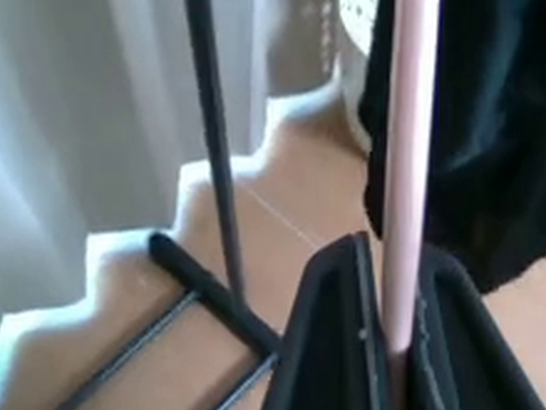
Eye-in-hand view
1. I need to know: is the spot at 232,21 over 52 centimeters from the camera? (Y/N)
Y
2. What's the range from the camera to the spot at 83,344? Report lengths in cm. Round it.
Approximately 128 centimeters.
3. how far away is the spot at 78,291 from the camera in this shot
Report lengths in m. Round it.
That's 1.27 meters.
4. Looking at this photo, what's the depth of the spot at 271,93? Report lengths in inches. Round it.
Roughly 58 inches.
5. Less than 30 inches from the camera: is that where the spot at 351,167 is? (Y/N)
N
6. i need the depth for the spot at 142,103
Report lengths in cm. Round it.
Somewhere near 110 centimeters.
